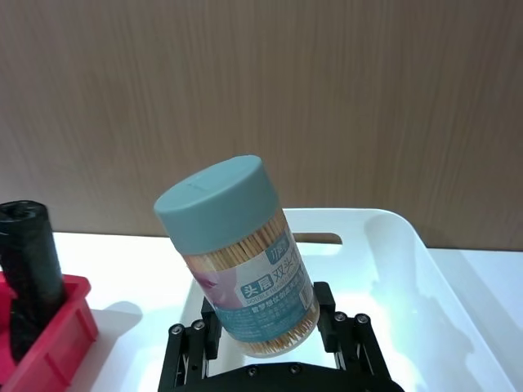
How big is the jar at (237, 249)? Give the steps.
Real span ~ 8.2 cm
Edge pixels: (201, 171), (284, 351)
Apparent span = sqrt((284 - 201)**2 + (351 - 171)**2) = 198 px
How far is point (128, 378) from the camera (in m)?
0.306
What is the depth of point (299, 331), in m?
0.132
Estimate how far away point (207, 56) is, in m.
0.344
